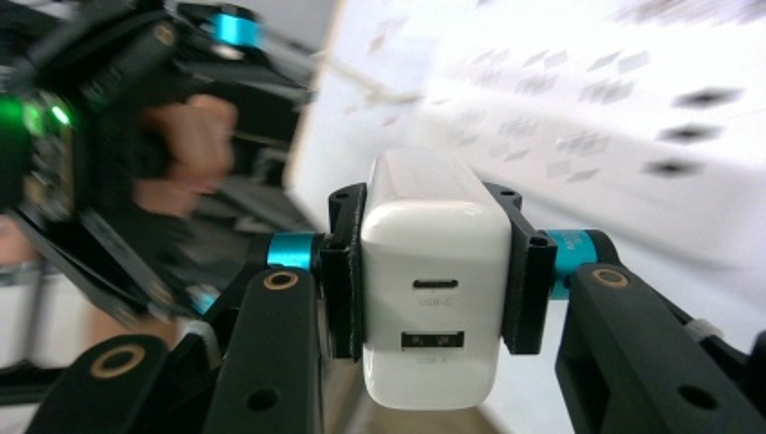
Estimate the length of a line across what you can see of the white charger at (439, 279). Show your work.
Physical span: about 3.0 cm
Edges: (364, 279), (504, 279)
Span in pixels = 504 - 364 = 140 px
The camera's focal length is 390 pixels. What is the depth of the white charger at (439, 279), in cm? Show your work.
Distance from the camera = focal length * physical span / span in pixels = 390 * 3.0 / 140 = 8.4 cm
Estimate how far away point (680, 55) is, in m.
0.181
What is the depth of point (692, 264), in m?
0.162
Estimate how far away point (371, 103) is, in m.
0.402
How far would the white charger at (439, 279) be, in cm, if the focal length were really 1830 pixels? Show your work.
Distance from the camera = focal length * physical span / span in pixels = 1830 * 3.0 / 140 = 39.2 cm
